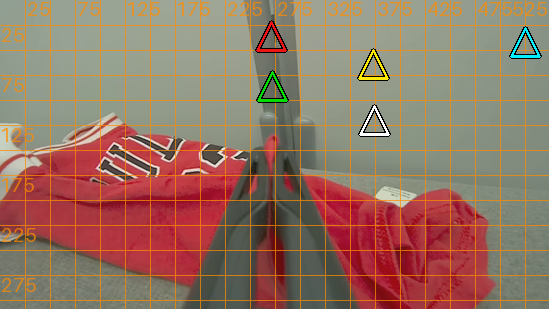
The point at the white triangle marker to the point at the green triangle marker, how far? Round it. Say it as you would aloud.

eighteen centimetres

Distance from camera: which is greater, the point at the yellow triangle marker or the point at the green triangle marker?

the point at the green triangle marker

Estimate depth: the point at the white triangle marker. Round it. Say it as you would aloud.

fifty-one centimetres

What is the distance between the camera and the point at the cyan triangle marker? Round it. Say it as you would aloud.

thirty-eight centimetres

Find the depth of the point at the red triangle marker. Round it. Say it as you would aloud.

forty-five centimetres

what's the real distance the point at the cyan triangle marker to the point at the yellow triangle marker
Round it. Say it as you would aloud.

nineteen centimetres

